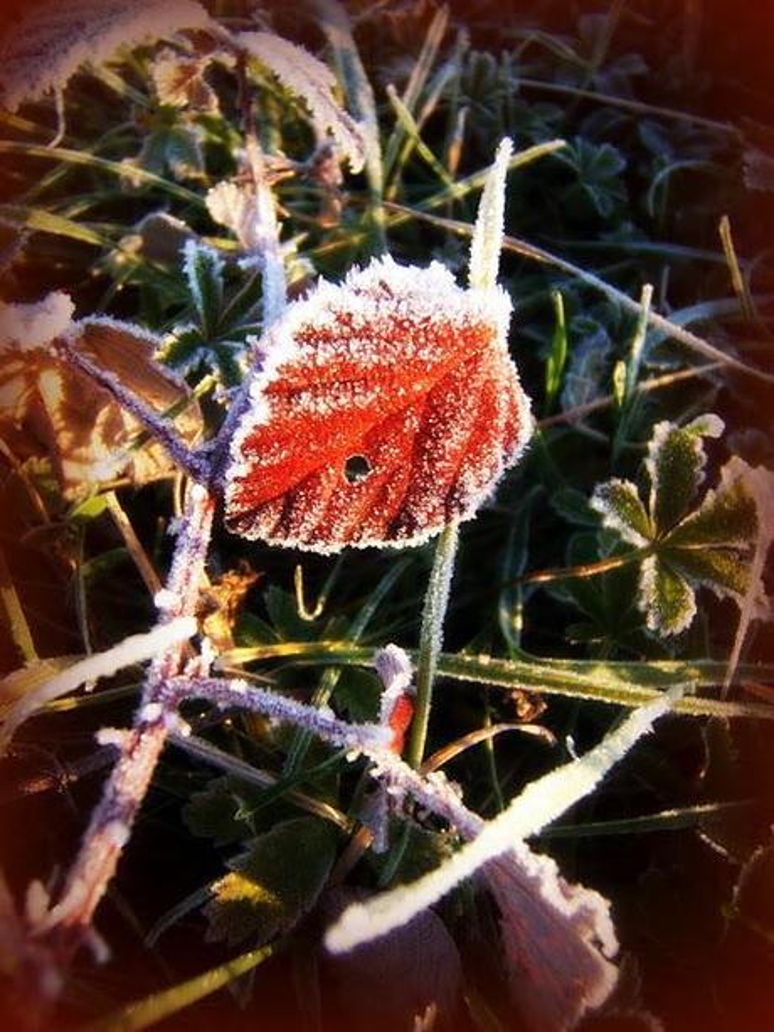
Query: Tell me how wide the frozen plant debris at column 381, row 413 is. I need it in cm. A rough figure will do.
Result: 4 centimetres
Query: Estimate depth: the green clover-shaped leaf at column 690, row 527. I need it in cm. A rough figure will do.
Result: 23 centimetres
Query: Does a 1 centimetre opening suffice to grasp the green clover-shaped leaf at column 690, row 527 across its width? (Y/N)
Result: N
